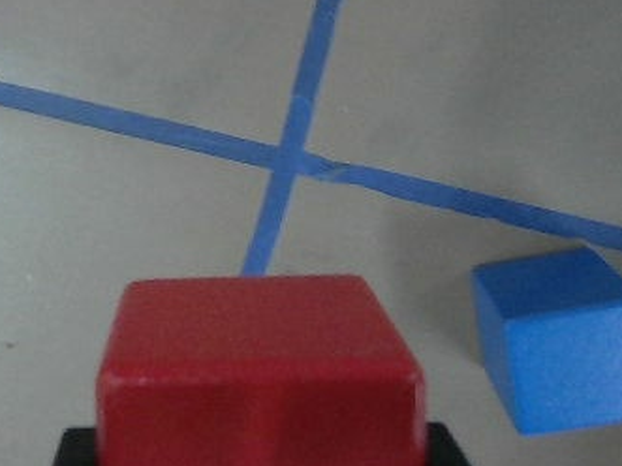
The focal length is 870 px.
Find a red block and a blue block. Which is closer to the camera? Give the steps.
Red block: at (262, 429), depth ≈ 13.2 cm
Blue block: at (562, 322), depth ≈ 30.6 cm
Compare the depths: 13.2 < 30.6
Closer: red block
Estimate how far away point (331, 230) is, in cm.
35.5
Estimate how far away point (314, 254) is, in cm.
35.8
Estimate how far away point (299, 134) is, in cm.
34.5
